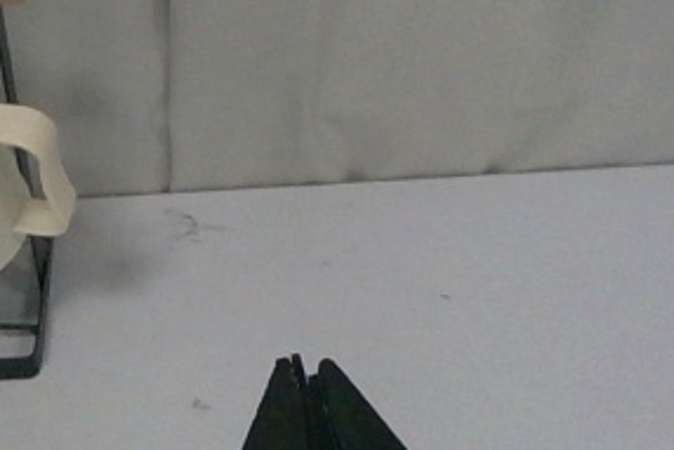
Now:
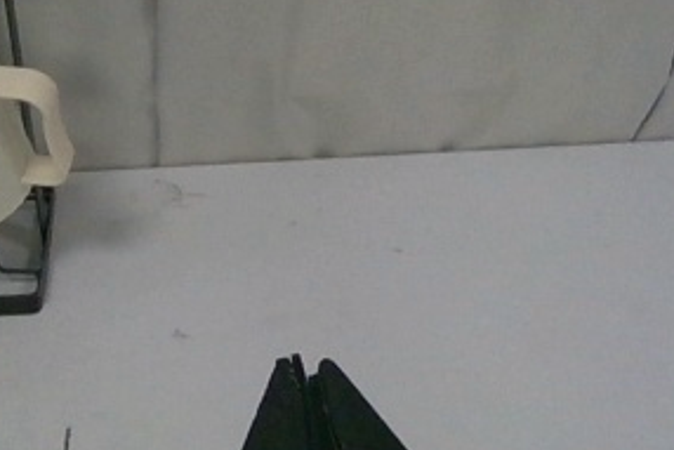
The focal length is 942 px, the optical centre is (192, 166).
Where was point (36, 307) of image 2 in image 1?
[33, 370]
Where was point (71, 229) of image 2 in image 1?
[73, 271]
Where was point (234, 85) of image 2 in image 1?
[257, 105]
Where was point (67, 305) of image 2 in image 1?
[68, 366]
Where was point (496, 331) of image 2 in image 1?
[566, 400]
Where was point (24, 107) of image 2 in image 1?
[17, 151]
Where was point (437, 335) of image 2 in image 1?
[498, 406]
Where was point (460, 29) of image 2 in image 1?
[515, 41]
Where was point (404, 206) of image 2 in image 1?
[449, 241]
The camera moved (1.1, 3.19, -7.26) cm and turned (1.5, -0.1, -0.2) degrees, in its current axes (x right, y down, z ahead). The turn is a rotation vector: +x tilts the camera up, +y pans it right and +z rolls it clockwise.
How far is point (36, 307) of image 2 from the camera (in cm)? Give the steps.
In image 1: (33, 370)
Lens distortion: small
With the camera's turn undone = (33, 370) rotated by (-1.5, 0.1, 0.2) degrees = (33, 395)
Parallax in y = 395 - 307 = 88 px
Pixels from centre = 395 - 166 = 229 px
Depth = (focal length * move down - pixels from centre * move ahead) / parallax = (942 * 3.19 - 229 * (-7.26)) / 88 = (3004.98 - (-1662.54)) / 88 = 4667.52 / 88 = 53.0 cm
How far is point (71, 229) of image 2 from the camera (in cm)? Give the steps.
In image 1: (73, 271)
Lens distortion: small
With the camera's turn undone = (73, 271) rotated by (-1.5, 0.1, 0.2) degrees = (74, 296)
Parallax in y = 296 - 229 = 67 px
Pixels from centre = 296 - 166 = 130 px
Depth = (focal length * move down - pixels from centre * move ahead) / parallax = (942 * 3.19 - 130 * (-7.26)) / 67 = (3004.98 - (-943.8)) / 67 = 3948.78 / 67 = 58.9 cm
